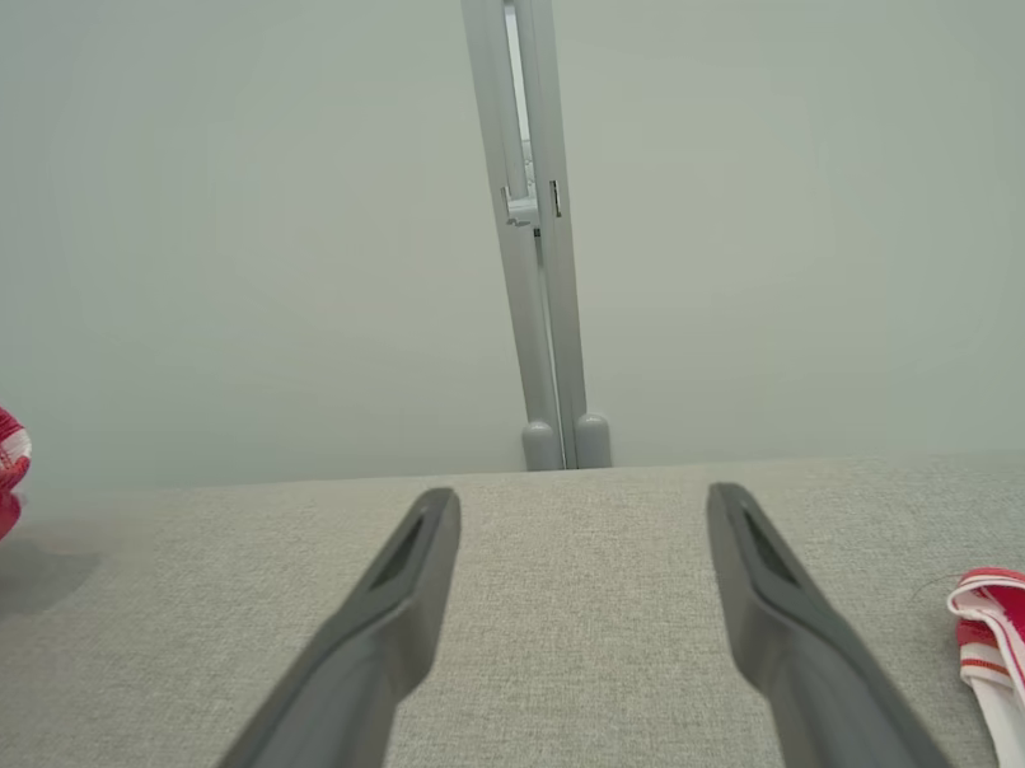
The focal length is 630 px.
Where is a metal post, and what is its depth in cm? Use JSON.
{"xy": [556, 252], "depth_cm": 63.6}
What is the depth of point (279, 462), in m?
0.766
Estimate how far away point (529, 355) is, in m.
0.687
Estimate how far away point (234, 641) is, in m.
0.293
